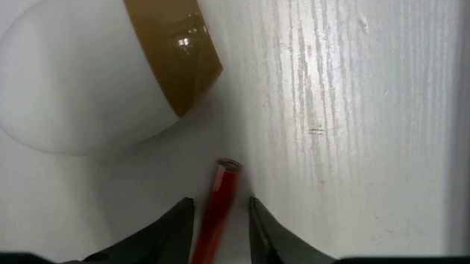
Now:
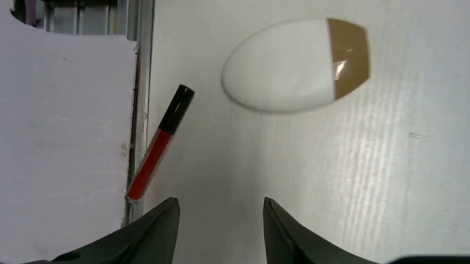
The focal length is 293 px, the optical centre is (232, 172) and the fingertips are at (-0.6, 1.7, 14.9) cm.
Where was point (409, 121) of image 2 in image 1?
[306, 112]
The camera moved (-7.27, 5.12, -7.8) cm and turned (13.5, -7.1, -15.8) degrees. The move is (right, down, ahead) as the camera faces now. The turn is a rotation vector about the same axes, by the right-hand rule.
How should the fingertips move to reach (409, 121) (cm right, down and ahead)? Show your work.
Match in image 1: (306, 112)
Lens distortion: small
Corrected for the turn = (306, 112) rotated by (-13.5, 7.1, 15.8) degrees = (349, 208)
Disparity in y = 208 - 121 = 87 px
Pixels from centre = 208 - 172 = 36 px
Depth = (focal length × move down - pixels from centre × move ahead) / disparity = (293 × 5.12 - 36 × (-7.8)) / 87 = (1500.16 - (-280.8)) / 87 = 1780.96 / 87 = 20.5 cm
Right of the camera = (x - centre x) × depth / focal length = (409 - 232) × 20.5 / 293 = 12.4 cm
Down from the camera = (y - centre y) × depth / focal length = (121 - 172) × 20.5 / 293 = -3.6 cm
From the fingertips = (right, down, depth) - fingertips = (12.4, -3.6, 20.5) - (-0.6, 1.7, 14.9) = (13.0, -5.3, 5.6) cm
If I closed now, would that point be between the fingertips? no
